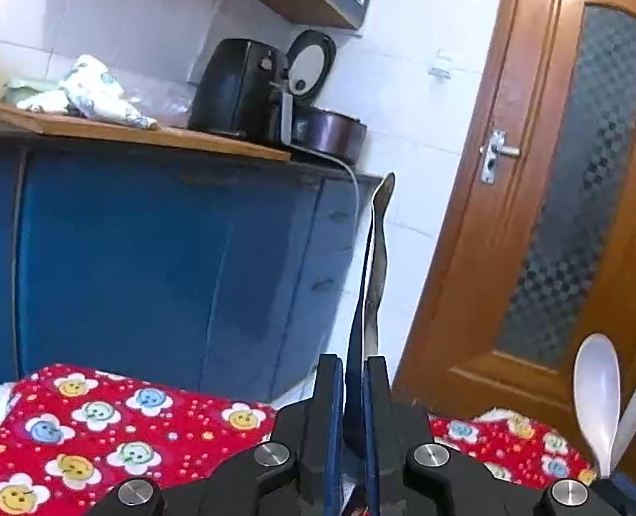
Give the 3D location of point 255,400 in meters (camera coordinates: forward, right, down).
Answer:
(1.280, -0.193, 0.430)

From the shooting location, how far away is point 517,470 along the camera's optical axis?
1.222ft

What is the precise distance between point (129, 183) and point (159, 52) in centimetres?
70.9

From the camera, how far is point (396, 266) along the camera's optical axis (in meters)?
1.55

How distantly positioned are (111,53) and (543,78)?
1313 mm

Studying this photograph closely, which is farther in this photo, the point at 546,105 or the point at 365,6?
the point at 365,6

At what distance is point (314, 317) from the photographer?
1.48 metres

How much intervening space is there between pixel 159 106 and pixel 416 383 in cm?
124.3

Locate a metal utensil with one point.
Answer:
(374, 265)

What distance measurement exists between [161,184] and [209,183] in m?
0.12

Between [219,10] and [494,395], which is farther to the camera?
[494,395]

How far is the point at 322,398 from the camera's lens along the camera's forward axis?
10.0cm

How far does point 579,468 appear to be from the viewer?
383 millimetres

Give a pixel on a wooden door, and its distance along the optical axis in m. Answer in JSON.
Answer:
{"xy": [574, 193], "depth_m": 1.249}

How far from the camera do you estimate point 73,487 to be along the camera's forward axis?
237 millimetres

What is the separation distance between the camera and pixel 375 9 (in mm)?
1469

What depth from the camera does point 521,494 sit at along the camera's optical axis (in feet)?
0.23

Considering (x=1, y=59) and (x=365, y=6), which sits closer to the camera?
(x=1, y=59)

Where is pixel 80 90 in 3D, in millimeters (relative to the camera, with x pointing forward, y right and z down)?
(575, -371, -254)
